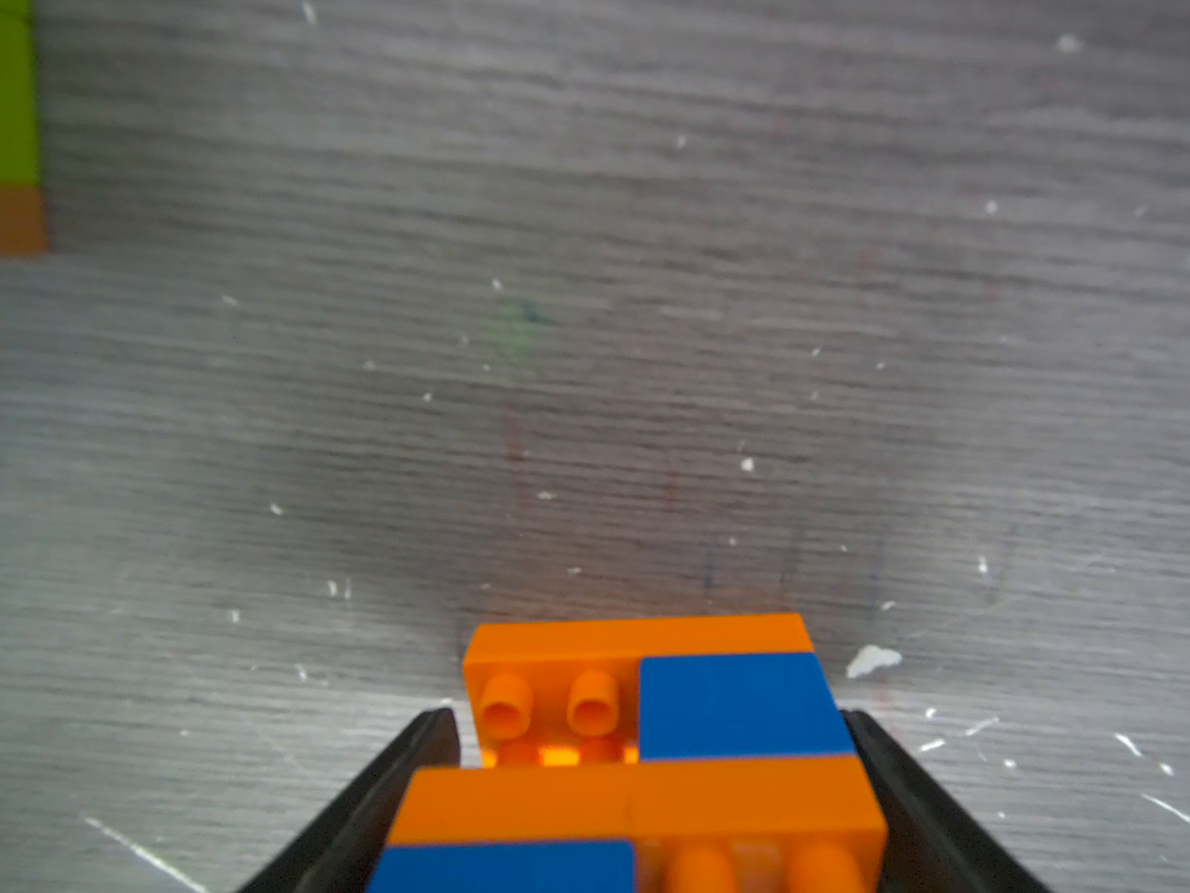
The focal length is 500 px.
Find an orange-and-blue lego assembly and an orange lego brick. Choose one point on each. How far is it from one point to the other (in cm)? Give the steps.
Orange-and-blue lego assembly: pixel (671, 772), depth ≈ 7.0 cm
Orange lego brick: pixel (746, 823), depth ≈ 6.5 cm
Gap across the image ≈ 1.0 cm
Depth gap = 7.0 − 6.5 = 0.5 cm
Straight-line distance = √(gap across the image² + depth gap²) = √(1.0² + 0.5²) = 1.1 cm
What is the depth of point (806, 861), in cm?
6.4
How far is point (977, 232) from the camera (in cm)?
7.2
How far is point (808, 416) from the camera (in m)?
0.082
